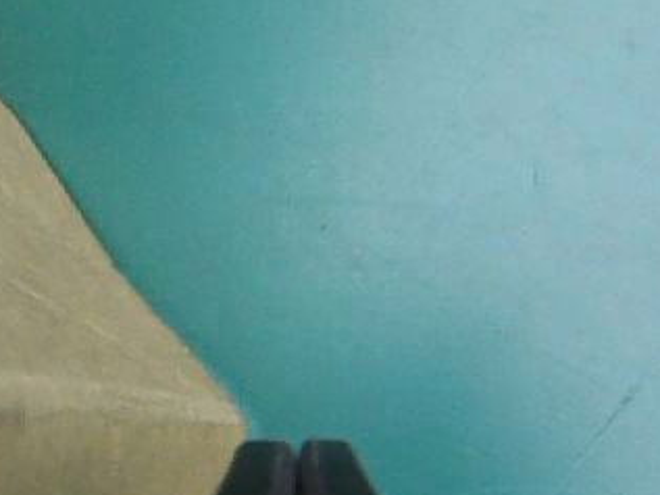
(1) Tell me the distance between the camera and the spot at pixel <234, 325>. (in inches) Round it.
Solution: In this image, the depth of the spot at pixel <234, 325> is roughly 10 in.
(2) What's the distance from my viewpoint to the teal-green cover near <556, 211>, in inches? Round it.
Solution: Relative to the camera, the teal-green cover near <556, 211> sits at a depth of 10 in.
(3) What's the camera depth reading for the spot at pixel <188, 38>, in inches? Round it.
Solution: The depth of the spot at pixel <188, 38> is 10 in.
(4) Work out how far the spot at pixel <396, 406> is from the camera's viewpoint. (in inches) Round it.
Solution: The spot at pixel <396, 406> is at a depth of 10 in.
